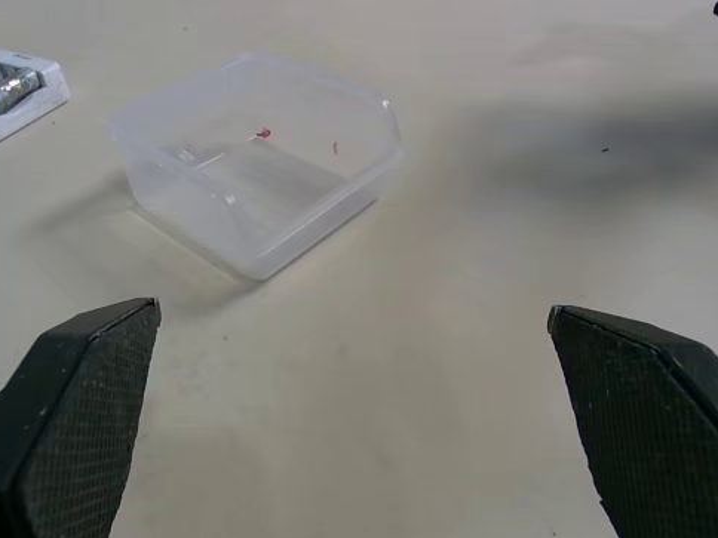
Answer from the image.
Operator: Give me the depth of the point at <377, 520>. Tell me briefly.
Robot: I'd say 15.5 cm.
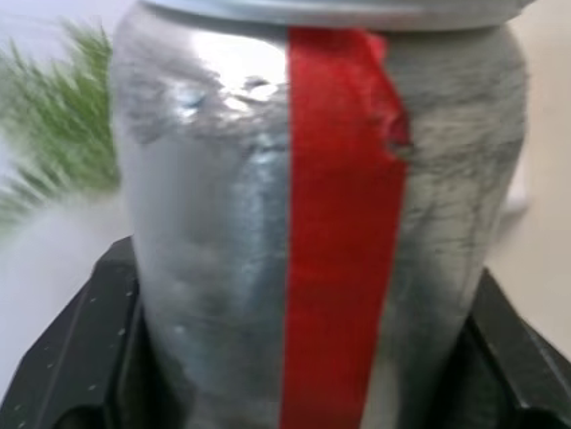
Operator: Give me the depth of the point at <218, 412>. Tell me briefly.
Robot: I'd say 6.3 cm.
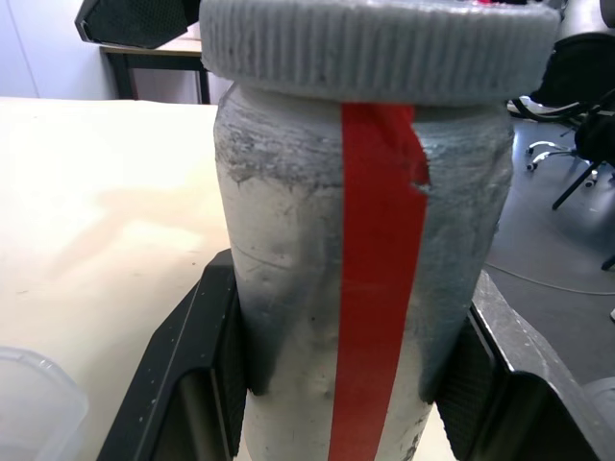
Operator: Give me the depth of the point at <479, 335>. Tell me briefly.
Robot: I'd say 6.2 cm.
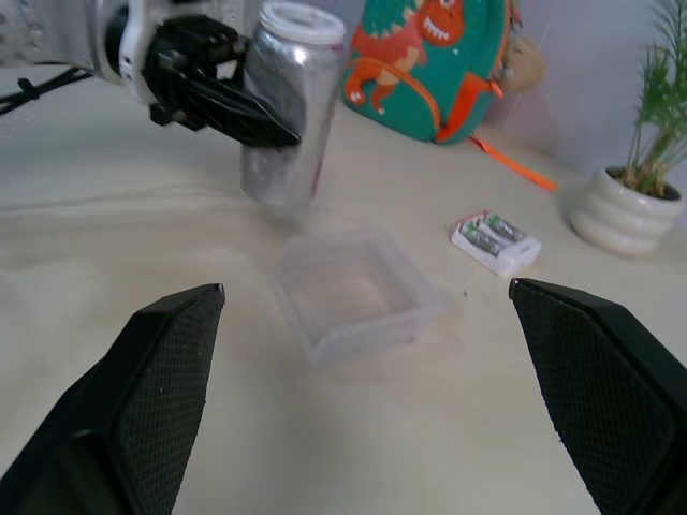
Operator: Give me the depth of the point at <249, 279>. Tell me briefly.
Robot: I'd say 34.6 cm.
